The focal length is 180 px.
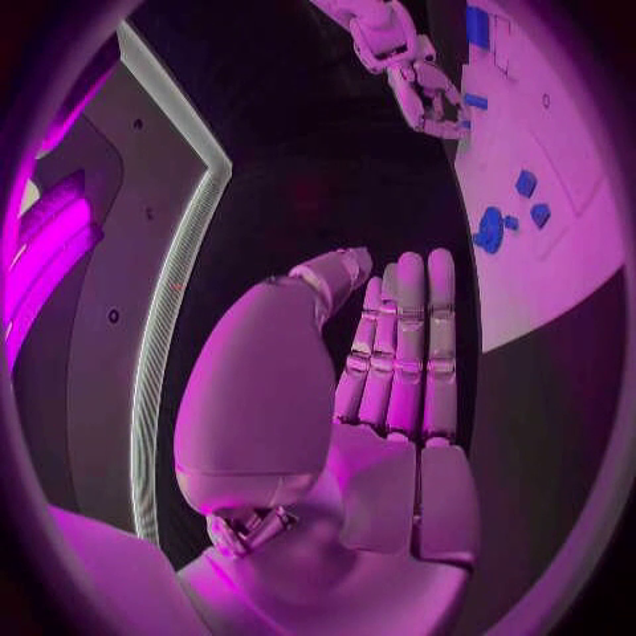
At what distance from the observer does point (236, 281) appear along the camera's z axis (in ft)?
3.42

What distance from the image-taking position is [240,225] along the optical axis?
1.17 metres

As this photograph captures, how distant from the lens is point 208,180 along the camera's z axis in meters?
1.41

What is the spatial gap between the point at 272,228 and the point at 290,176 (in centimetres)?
32.9

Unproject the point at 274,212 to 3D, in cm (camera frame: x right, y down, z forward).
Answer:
(-27.3, -51.7, 101.9)

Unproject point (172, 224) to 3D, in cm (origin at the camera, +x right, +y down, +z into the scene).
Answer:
(-128.4, -65.3, 119.2)

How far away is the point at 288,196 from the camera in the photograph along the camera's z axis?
99.7cm

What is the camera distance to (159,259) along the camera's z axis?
1.14 meters

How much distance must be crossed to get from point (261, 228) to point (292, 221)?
0.24m

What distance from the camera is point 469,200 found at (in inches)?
9.81

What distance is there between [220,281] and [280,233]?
1.715ft

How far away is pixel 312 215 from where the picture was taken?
34.62 inches

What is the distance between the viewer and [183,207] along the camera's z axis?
124.9 centimetres

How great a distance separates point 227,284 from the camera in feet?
3.54

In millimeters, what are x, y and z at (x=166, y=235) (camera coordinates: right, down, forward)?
(-1315, -567, 1156)

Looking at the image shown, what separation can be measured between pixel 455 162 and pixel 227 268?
49.60 inches

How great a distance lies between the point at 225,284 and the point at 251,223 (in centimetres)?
37.2

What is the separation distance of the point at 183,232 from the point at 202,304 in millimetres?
655
